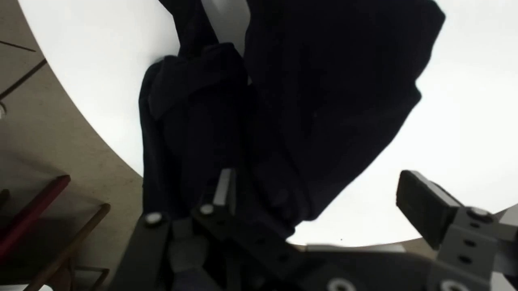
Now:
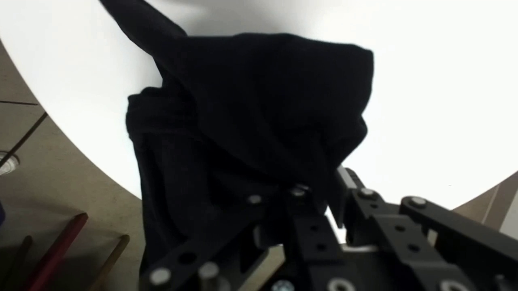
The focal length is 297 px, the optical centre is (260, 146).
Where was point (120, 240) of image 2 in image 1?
[100, 208]
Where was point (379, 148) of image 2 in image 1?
[393, 156]
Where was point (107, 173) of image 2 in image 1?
[103, 137]
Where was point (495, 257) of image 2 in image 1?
on the gripper
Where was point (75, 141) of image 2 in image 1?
[72, 97]
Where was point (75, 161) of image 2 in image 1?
[65, 120]
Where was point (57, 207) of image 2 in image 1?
[39, 165]
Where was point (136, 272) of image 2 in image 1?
[112, 241]
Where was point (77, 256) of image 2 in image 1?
[53, 217]
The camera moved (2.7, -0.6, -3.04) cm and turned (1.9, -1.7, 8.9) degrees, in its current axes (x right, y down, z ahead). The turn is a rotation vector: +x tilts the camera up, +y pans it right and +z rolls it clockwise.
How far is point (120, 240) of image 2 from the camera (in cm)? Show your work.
Same point in image 1: (100, 208)
Lens distortion: small
Corrected for the turn = (100, 208) rotated by (-1.9, 1.7, -8.9) degrees = (122, 241)
Shift in x = 122 - 120 = 2 px, too small to triangulate
Depth by eye: about 159.4 cm
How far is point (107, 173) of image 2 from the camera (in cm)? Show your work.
Same point in image 1: (103, 137)
Lens distortion: small
Corrected for the turn = (103, 137) rotated by (-1.9, 1.7, -8.9) degrees = (115, 170)
Shift in x = 115 - 107 = 8 px, too small to triangulate
Depth by eye: about 47.8 cm
